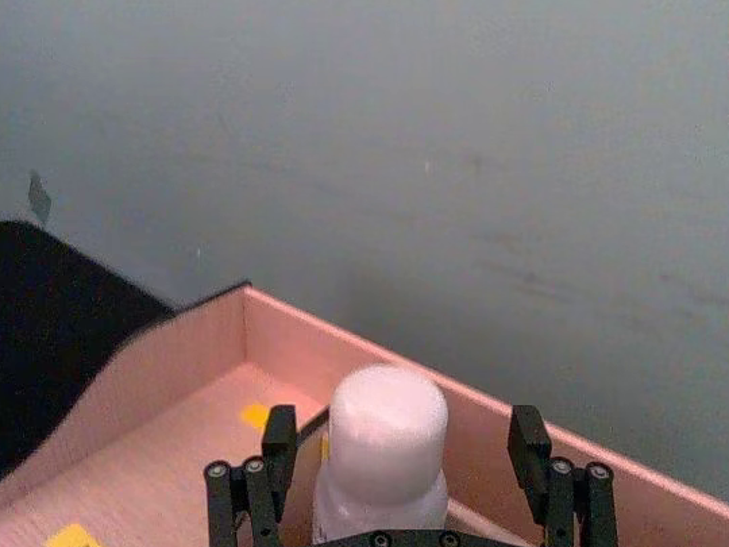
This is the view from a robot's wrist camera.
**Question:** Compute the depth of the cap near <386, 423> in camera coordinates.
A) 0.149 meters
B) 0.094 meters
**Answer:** A

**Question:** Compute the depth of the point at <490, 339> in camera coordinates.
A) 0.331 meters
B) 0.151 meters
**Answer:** A

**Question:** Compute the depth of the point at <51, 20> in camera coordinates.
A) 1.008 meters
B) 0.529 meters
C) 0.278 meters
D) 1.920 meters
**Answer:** B

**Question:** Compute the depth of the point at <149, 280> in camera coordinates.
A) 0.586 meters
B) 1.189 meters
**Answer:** A

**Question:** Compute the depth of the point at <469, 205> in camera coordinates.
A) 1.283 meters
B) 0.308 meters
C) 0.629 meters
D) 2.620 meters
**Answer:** B

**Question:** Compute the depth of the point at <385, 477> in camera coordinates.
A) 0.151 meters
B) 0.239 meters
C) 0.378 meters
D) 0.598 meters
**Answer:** A

